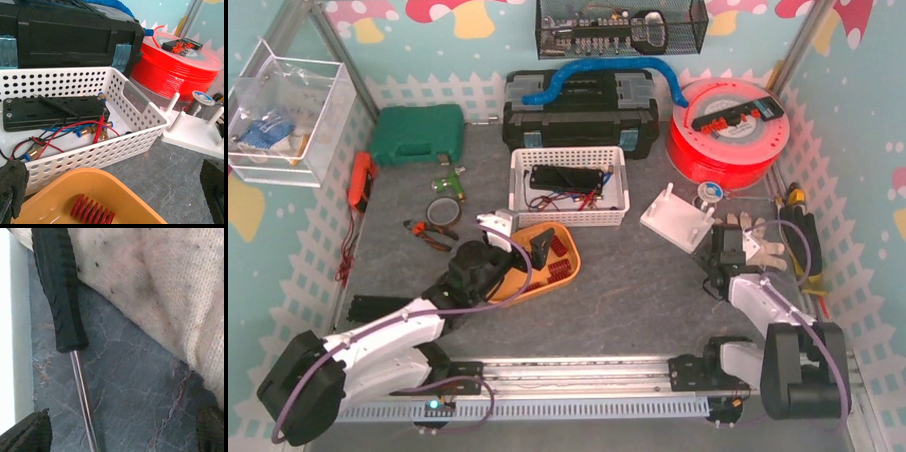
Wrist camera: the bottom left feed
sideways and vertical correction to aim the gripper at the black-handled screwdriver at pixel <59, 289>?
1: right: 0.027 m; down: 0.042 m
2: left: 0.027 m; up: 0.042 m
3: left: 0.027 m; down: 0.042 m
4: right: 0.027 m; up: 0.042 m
2
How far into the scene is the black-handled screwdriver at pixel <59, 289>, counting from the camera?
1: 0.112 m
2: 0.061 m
1
